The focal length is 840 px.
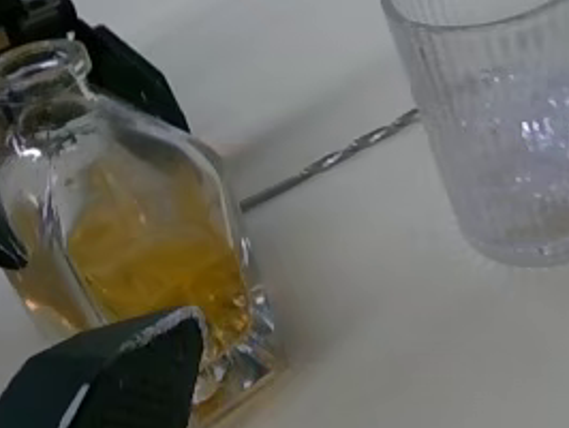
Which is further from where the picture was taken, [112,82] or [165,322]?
[112,82]

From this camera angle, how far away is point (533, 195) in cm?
26.0

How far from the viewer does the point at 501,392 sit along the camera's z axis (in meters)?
0.243

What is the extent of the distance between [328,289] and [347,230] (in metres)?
0.029

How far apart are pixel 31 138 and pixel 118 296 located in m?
0.047

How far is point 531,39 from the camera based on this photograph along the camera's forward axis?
0.730ft

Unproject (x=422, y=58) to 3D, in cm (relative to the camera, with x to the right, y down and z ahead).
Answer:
(4.0, -4.5, 24.4)

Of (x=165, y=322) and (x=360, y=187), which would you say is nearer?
(x=165, y=322)

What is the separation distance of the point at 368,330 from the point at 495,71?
0.321 feet

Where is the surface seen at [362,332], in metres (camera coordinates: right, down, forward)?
(0.027, 0.040, 0.281)

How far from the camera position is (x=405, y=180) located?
329 mm

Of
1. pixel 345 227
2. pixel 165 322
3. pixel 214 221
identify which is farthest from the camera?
pixel 345 227

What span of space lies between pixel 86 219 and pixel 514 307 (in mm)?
133

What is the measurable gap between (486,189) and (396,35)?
5.8 cm

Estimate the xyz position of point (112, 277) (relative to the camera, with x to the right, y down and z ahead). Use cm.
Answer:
(-4.6, 1.7, 23.7)

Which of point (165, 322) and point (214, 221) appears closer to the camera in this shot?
point (165, 322)

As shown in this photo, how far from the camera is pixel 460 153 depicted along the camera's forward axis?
0.262m

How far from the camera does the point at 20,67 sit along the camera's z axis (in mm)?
237

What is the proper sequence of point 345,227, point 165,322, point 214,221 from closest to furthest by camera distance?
point 165,322
point 214,221
point 345,227

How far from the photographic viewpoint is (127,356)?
8.3 centimetres

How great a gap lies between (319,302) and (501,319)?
0.220 ft

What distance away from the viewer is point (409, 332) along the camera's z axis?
27.4 cm

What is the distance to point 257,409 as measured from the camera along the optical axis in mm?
274
